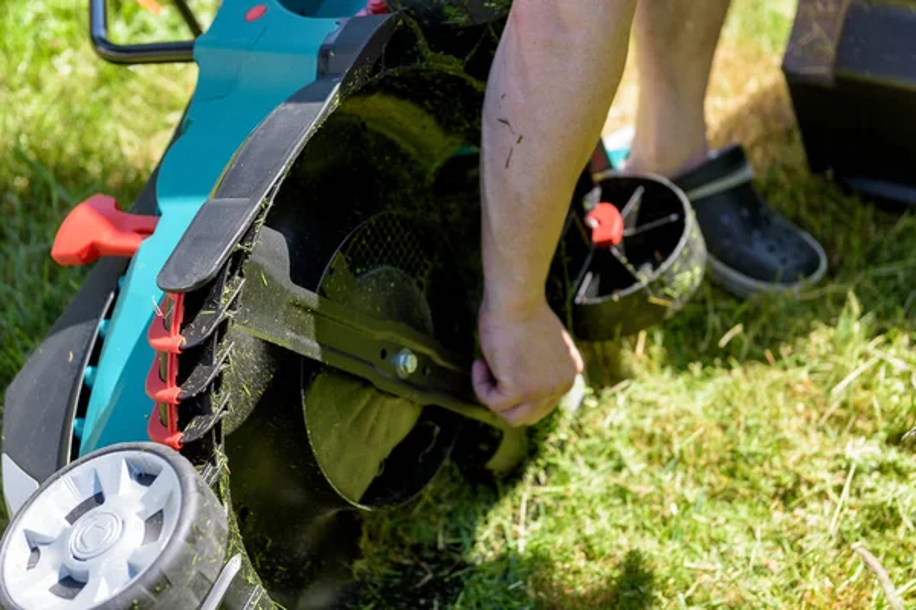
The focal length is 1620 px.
Q1. What's the range from the camera to the red lever at [99, 232]? In feet, please. Round it. Number only.
A1. 5

Q2. what depth is the mower blade at
In feet, please. Round it. Number only.
A2. 5

Q3. Where along the depth axis is the surface at [107, 392], counting from the camera? In feet, please. Round it. Number only.
A3. 5

